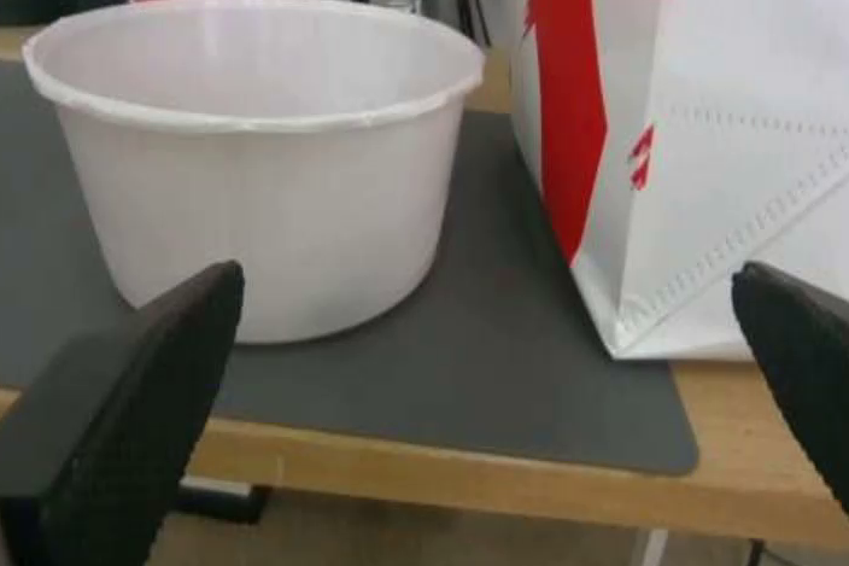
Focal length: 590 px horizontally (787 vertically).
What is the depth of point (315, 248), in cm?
25.2
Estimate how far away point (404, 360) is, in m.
0.274
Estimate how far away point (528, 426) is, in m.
0.243
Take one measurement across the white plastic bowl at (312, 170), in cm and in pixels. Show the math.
Actual size: about 17.0 cm
Edge pixels: (75, 170), (451, 170)
Size in pixels = 451 - 75 = 376 px
